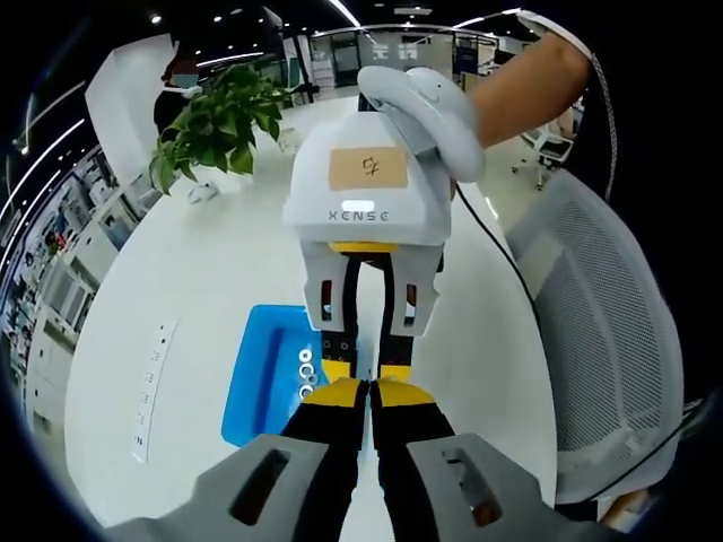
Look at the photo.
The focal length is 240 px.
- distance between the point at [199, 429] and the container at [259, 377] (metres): 0.132
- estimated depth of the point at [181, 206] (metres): 0.602
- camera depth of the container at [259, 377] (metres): 0.246
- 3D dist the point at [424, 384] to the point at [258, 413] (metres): 0.195
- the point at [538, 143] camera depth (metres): 1.387
